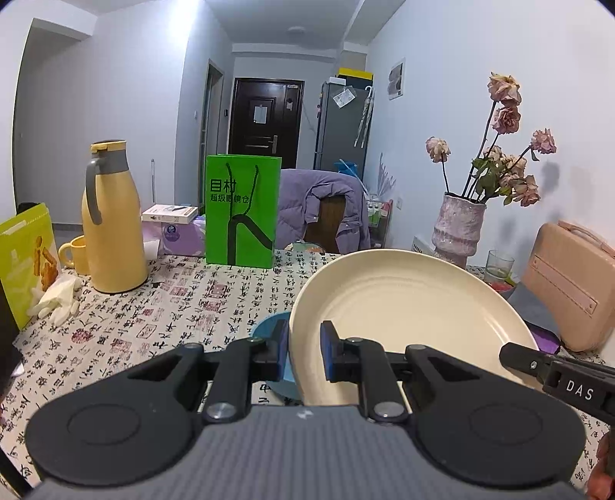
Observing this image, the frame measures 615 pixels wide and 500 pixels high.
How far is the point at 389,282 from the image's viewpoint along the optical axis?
22.5 cm

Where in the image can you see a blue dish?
(269, 327)

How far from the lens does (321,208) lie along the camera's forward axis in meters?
1.379

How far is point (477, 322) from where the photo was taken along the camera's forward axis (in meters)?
0.204

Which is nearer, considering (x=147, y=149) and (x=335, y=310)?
(x=335, y=310)

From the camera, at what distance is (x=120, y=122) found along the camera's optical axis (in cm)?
233.3

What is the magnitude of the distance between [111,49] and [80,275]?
10.351 ft

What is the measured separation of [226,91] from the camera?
4.084 meters

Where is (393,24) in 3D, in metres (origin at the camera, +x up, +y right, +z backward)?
(2.312, 0.871, -2.082)

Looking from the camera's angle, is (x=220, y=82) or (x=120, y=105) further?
(x=220, y=82)

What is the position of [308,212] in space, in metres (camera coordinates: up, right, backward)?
(0.208, 0.010, -1.368)

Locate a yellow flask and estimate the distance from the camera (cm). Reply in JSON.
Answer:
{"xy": [113, 223], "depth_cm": 47.5}

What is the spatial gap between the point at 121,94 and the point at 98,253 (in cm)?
287.7

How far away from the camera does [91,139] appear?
92.09 inches

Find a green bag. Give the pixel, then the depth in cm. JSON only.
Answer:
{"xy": [241, 210], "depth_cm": 67.5}

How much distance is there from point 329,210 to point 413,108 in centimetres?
118.2

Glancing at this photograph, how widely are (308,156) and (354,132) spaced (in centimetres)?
190.7

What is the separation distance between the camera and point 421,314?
210mm

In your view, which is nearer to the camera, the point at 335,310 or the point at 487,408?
the point at 487,408

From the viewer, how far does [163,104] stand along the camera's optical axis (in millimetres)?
2341
